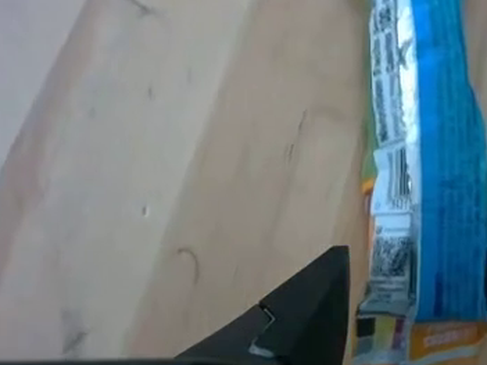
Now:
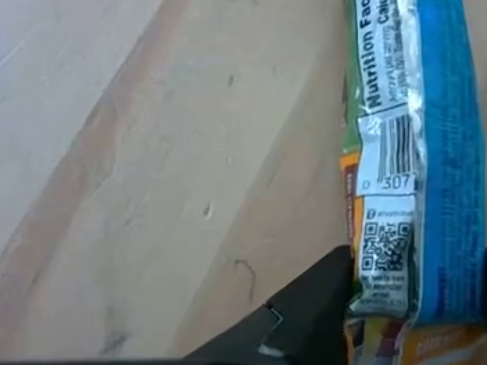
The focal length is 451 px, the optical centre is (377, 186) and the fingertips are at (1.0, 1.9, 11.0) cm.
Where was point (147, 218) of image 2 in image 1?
[89, 222]
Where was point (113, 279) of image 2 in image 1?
[65, 279]
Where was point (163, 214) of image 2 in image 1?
[103, 218]
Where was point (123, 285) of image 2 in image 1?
[76, 284]
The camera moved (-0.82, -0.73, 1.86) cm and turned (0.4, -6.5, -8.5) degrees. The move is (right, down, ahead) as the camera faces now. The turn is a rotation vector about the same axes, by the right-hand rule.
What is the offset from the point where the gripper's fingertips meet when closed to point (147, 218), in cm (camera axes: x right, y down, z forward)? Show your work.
Same point in image 1: (89, 222)
Lens distortion: small
Corrected for the turn = (89, 222) rotated by (-0.4, 6.5, 8.5) degrees = (154, 186)
Shift in y = 186 - 218 = -32 px
Pixels from centre = 186 - 186 = 0 px
Depth = (focal length * move down - pixels from centre * move ahead) / shift = (451 * (-0.73) - 0 * 1.86) / (-32) = (-329.23 - 0) / (-32) = -329.23 / (-32) = 10.3 cm
Right of the camera = (x - centre x) * depth / focal length = (147 - 377) * 10.3 / 451 = -5.3 cm
Down from the camera = (y - centre y) * depth / focal length = (218 - 186) * 10.3 / 451 = 0.7 cm
Offset = (right, down, depth) - fingertips = (-5.3, 0.7, 10.3) - (1.0, 1.9, 11.0) = (-6.3, -1.2, -0.7) cm
Is that point where the fingertips would close? no
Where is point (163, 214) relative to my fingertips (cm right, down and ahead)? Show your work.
Same point in image 1: (103, 218)
Lens distortion: small
Corrected for the turn = (103, 218) rotated by (-0.4, 6.5, 8.5) degrees = (167, 184)
Shift in y = 184 - 214 = -30 px
Pixels from centre = 184 - 186 = -2 px
Depth = (focal length * move down - pixels from centre * move ahead) / shift = (451 * (-0.73) - (-2) * 1.86) / (-30) = (-329.23 - (-3.72)) / (-30) = -325.51 / (-30) = 10.9 cm
Right of the camera = (x - centre x) * depth / focal length = (163 - 377) * 10.9 / 451 = -5.2 cm
Down from the camera = (y - centre y) * depth / focal length = (214 - 186) * 10.9 / 451 = 0.7 cm
Offset = (right, down, depth) - fingertips = (-5.2, 0.7, 10.9) - (1.0, 1.9, 11.0) = (-6.2, -1.2, -0.1) cm
Is that point where the fingertips would close? no
